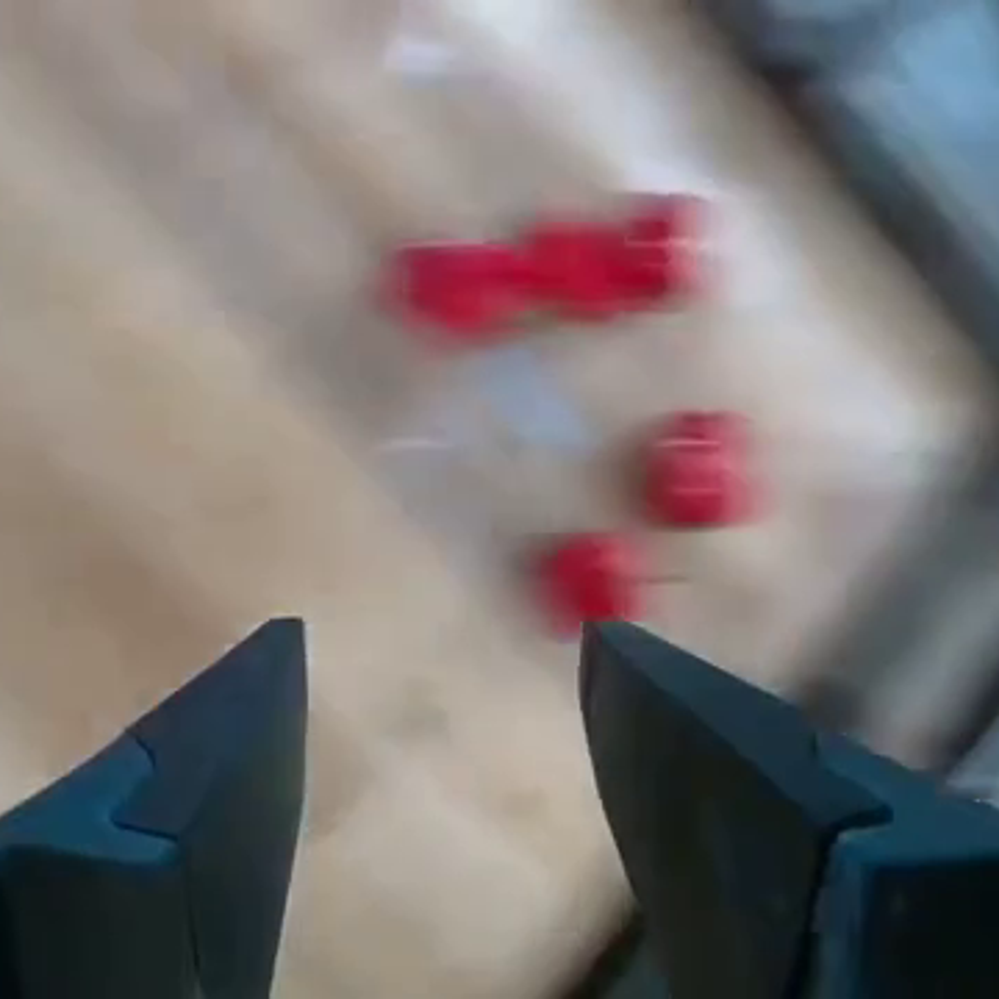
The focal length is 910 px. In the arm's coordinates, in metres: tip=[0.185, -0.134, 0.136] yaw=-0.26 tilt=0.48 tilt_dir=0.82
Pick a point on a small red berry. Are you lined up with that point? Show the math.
Small red berry: at (589, 573)
Spot straight below the gripper: (278, 598)
Error right in the picture ≈ 0.097 m
Error up in the picture ≈ 0.007 m
Picture right, in the arm's axes = (cos(yaw), sin(yaw)) = (cos(-0.26), sin(-0.26)) = (0.966, -0.257)
Picture up, in the arm's axes = (-sin(yaw), cos(yaw)) = (0.257, 0.966)
Move = error right · picture right + error up · picture up = 0.097 · (0.966, -0.257) + 0.007 · (0.257, 0.966) = (0.096, -0.018) m
Target = tip + move = (0.185, -0.134) + (0.096, -0.018) = (0.281, -0.152) m
Length of the move = √(0.096² + (-0.018)²) = 0.098 m
Lined up (within 0.02 m)? 0.098 ≥ 0.02, so no
